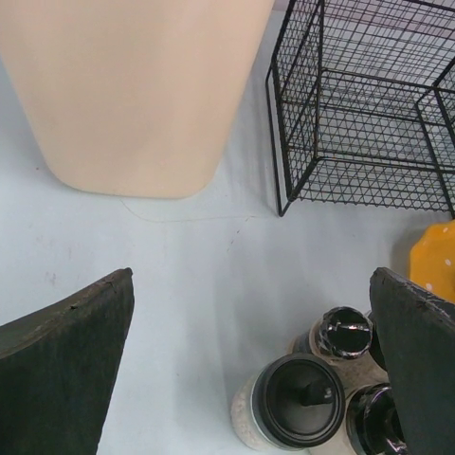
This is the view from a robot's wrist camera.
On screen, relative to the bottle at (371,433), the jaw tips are higher.
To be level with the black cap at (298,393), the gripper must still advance 0.9 cm.
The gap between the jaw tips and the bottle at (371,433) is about 18.5 cm.
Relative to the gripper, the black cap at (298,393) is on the right.
